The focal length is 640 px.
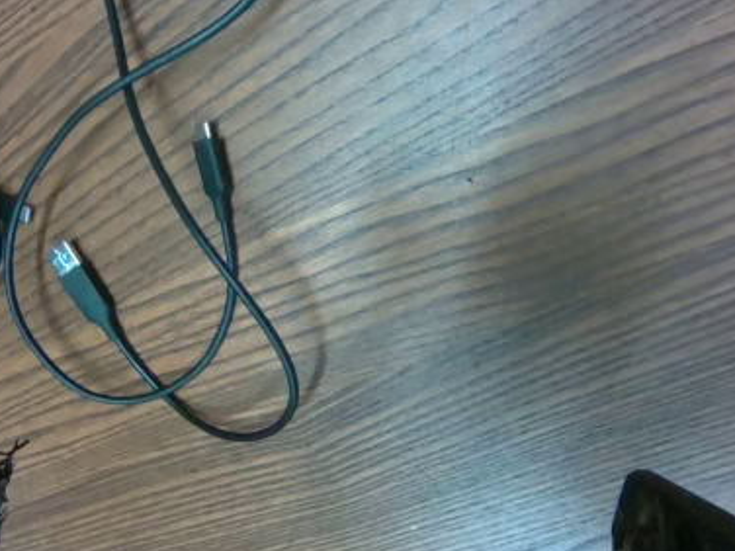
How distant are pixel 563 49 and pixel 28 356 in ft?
0.897

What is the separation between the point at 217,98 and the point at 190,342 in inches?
4.21

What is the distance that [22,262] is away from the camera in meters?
0.288

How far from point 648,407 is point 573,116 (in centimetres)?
11.1

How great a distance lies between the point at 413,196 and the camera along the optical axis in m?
0.247

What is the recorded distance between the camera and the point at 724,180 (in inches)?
8.92

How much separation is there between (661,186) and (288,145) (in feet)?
0.451

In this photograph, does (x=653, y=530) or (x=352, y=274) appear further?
(x=352, y=274)

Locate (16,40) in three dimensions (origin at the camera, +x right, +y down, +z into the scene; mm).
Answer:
(-156, -105, 265)

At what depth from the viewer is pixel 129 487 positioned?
30.2cm

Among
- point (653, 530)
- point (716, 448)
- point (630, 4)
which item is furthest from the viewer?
point (716, 448)

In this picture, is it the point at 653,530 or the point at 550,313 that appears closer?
the point at 653,530

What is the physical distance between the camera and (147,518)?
0.994 ft

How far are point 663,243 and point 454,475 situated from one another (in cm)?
12.1

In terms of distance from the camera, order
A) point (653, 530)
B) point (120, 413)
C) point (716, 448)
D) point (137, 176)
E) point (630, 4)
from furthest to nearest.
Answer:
point (120, 413), point (137, 176), point (716, 448), point (630, 4), point (653, 530)

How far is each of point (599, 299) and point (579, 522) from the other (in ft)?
0.300

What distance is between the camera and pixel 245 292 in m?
0.264

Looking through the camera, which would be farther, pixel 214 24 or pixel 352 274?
pixel 352 274

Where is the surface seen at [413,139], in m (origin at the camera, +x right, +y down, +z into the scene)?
(0.017, -0.052, 0.243)

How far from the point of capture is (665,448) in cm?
24.9

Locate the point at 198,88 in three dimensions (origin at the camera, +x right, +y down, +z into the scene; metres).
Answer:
(-0.070, -0.077, 0.254)

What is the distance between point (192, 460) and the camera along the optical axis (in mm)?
291

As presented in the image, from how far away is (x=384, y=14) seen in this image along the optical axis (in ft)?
0.771
